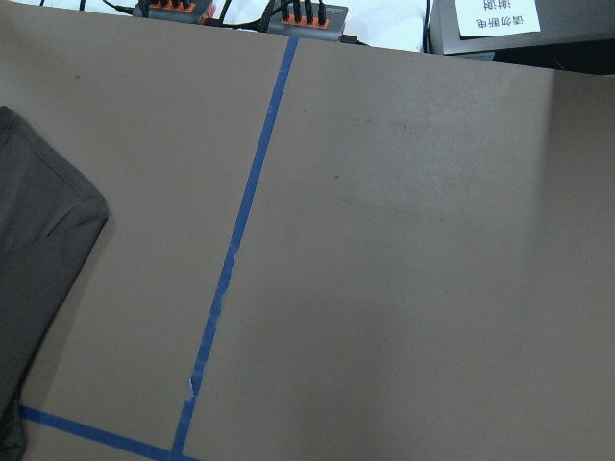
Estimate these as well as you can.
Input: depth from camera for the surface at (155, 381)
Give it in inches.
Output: 15.0 inches
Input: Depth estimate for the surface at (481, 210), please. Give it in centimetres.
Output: 38.3 centimetres
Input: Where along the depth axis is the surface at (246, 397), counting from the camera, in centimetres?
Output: 36.8 centimetres
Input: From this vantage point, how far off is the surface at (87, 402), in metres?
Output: 0.383 metres
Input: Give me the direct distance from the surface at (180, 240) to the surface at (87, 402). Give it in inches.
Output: 6.3 inches
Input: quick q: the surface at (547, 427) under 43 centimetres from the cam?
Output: yep
